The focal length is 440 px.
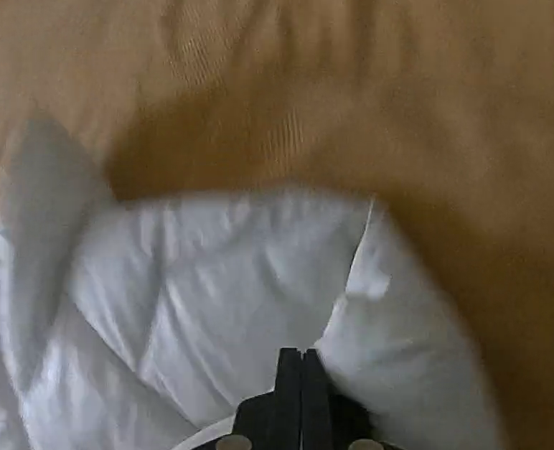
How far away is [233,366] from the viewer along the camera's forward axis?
0.448ft

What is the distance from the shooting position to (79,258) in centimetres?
18.2

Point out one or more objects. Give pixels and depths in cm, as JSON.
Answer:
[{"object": "bare bedspread", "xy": [525, 61], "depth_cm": 16.2}, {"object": "jacket", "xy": [194, 290], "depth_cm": 15.0}]

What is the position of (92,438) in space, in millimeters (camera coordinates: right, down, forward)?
(-74, 83, 149)

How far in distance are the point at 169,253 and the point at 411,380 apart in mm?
100

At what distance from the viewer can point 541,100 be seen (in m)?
0.156

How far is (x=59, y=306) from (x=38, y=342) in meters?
0.020

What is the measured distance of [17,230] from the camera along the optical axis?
18.0 cm

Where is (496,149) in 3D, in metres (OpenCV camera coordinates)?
(0.090, -0.032, 0.165)

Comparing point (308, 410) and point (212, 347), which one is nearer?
point (308, 410)

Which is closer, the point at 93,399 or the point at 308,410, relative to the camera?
the point at 308,410

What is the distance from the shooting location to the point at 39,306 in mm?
175

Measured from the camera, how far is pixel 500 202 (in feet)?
0.516

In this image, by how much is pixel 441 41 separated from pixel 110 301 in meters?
0.189

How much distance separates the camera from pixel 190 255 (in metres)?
0.156

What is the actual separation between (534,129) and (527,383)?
0.333 feet

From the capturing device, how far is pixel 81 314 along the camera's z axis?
0.559 ft
